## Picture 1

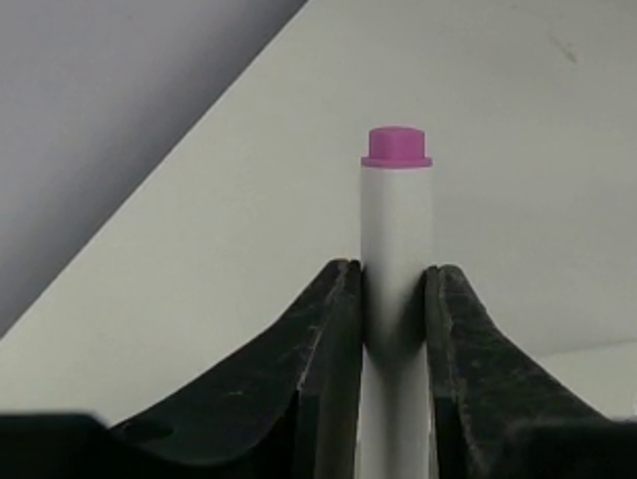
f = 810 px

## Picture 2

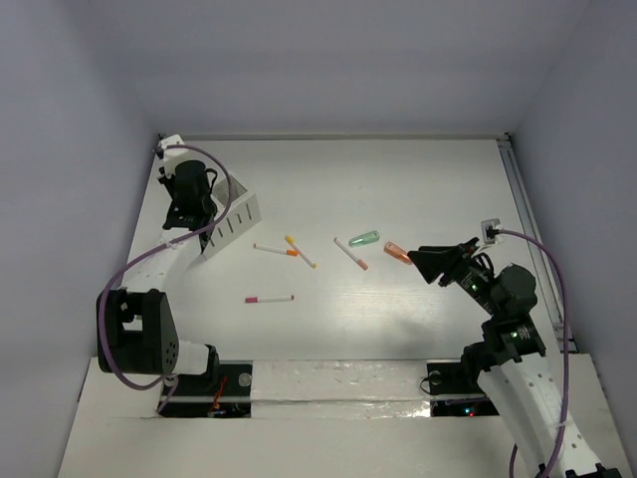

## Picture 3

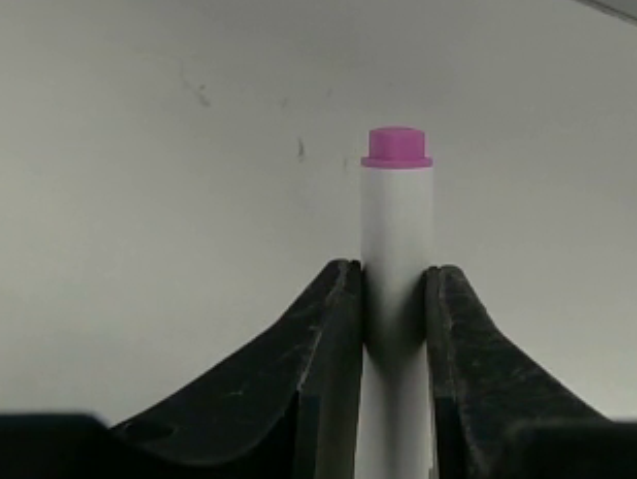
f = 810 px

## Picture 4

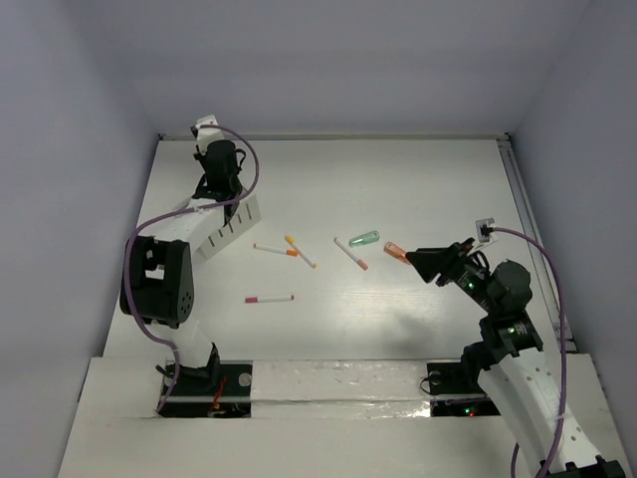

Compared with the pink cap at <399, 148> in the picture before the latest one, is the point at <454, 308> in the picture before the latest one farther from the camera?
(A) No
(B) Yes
A
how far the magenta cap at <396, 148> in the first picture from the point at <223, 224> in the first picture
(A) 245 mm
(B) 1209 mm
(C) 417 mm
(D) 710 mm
A
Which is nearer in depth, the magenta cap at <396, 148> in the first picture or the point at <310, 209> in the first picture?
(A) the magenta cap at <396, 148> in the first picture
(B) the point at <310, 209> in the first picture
A
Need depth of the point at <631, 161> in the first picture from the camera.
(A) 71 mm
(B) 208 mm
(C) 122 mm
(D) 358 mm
D
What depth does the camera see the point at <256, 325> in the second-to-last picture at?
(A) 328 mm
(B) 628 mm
A
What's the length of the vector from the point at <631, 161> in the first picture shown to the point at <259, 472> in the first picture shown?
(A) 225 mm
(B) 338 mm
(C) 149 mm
B
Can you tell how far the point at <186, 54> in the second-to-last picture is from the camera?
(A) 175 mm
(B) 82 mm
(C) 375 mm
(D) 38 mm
C
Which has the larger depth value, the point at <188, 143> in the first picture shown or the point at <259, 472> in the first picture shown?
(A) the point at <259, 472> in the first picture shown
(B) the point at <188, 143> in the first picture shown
B
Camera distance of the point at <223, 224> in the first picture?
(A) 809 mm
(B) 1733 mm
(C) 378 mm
C
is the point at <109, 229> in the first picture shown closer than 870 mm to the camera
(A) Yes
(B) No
A
